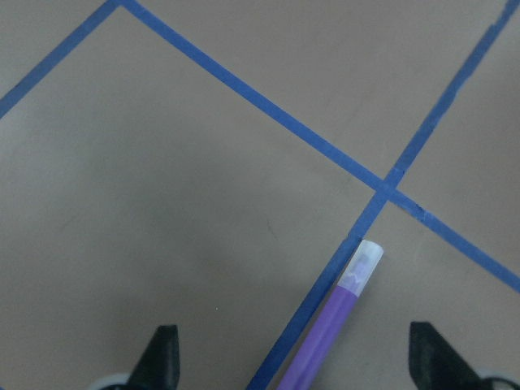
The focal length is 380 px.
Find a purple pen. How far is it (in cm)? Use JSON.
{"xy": [304, 367], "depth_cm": 21.0}
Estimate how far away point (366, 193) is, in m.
0.249
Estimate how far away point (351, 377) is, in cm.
21.5
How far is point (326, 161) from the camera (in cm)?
25.2
